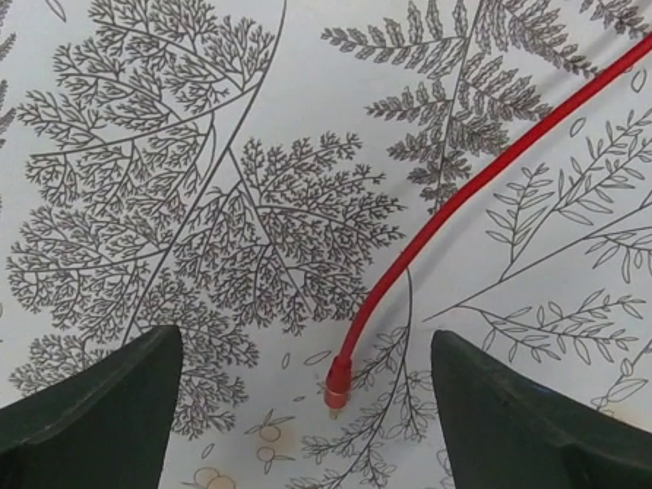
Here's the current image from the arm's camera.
how far apart the spot at pixel (x=570, y=309) and the spot at pixel (x=405, y=62)
Answer in cm. Use a full sentence.
The vector from the spot at pixel (x=570, y=309) to the spot at pixel (x=405, y=62) has a length of 8.3 cm.
Tell me the distance between the camera and the spot at pixel (x=600, y=359). Answer in cm. Use a full sentence.
From where the picture was taken, the spot at pixel (x=600, y=359) is about 16.8 cm away.
What's the distance from my viewpoint to the spot at pixel (x=405, y=62), in cm? Use a full sentence.
The spot at pixel (x=405, y=62) is at a depth of 14.2 cm.
What depth does the camera see the spot at pixel (x=484, y=378) at, in cm? Use a full sentence.
The estimated depth of the spot at pixel (x=484, y=378) from the camera is 10.9 cm.
Need depth of the spot at pixel (x=524, y=135) from the camera. Answer in cm. Use a full sentence.
From the viewpoint of this photo, the spot at pixel (x=524, y=135) is 14.1 cm away.
I want to know how far the spot at pixel (x=436, y=166) is from the camera. Answer in cm. Use a full sentence.
The estimated depth of the spot at pixel (x=436, y=166) from the camera is 15.1 cm.
Let me check the distance from the spot at pixel (x=600, y=359) to the spot at pixel (x=161, y=312). Answer in cm. Use a full sentence.
From the spot at pixel (x=600, y=359) to the spot at pixel (x=161, y=312) it is 13.0 cm.
